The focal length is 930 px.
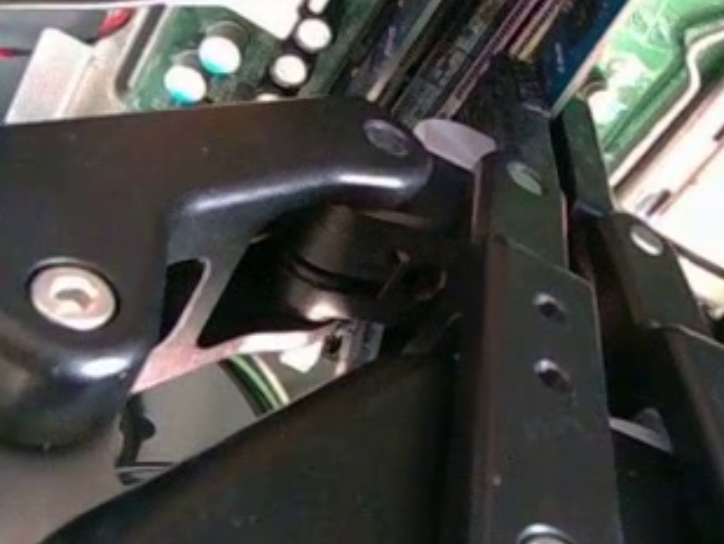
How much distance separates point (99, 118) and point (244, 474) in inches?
1.73

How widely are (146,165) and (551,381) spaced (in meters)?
0.045

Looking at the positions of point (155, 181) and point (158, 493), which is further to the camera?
point (155, 181)

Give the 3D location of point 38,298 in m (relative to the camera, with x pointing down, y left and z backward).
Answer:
(0.002, 0.025, -0.076)

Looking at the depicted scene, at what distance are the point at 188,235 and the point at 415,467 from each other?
0.109ft

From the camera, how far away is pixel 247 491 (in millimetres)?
72

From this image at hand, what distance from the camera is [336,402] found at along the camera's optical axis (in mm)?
84

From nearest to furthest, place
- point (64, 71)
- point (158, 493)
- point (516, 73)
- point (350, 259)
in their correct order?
1. point (158, 493)
2. point (350, 259)
3. point (516, 73)
4. point (64, 71)

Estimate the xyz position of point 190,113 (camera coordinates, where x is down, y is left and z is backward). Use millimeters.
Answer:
(-18, 19, -107)

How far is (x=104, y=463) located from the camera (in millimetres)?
79

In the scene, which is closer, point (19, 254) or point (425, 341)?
point (19, 254)

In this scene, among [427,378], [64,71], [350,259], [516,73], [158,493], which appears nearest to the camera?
[158,493]

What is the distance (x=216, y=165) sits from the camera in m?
0.100

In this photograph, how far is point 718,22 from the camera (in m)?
0.167

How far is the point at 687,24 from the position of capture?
16.8cm

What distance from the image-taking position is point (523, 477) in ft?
0.245

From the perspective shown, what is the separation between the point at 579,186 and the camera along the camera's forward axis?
5.44 inches

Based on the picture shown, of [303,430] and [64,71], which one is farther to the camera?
[64,71]

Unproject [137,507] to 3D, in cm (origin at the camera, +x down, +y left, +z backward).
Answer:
(1.6, 1.5, -6.9)

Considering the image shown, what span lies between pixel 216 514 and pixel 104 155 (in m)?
0.040

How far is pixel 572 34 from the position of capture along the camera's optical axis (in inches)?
6.26
